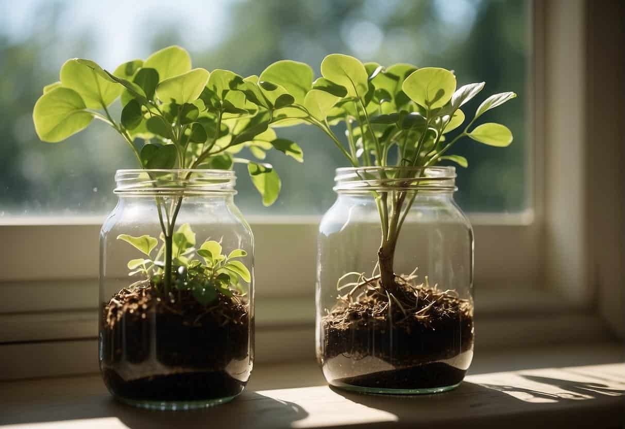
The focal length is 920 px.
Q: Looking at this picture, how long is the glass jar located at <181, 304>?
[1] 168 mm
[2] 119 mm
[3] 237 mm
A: 1
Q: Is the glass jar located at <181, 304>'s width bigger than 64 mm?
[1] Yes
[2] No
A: 1
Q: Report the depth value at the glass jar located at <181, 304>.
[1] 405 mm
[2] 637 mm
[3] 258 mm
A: 2
